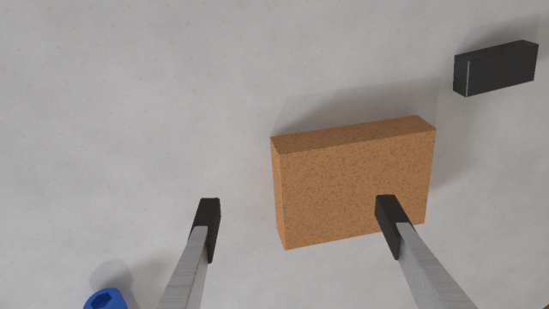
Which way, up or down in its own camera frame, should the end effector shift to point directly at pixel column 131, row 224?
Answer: Down
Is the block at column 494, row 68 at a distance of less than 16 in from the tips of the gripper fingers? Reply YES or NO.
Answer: YES
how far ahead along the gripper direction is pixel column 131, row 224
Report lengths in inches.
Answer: Roughly 4.9 in
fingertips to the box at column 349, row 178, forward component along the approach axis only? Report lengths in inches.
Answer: Roughly 4.9 in
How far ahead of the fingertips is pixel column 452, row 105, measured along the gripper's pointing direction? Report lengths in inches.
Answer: Roughly 6.7 in
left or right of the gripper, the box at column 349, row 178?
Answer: Right
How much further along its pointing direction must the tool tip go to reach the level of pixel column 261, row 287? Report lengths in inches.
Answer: Roughly 5.9 in
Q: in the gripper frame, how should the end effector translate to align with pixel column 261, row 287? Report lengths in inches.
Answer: Left by 0.8 in; down by 6.8 in
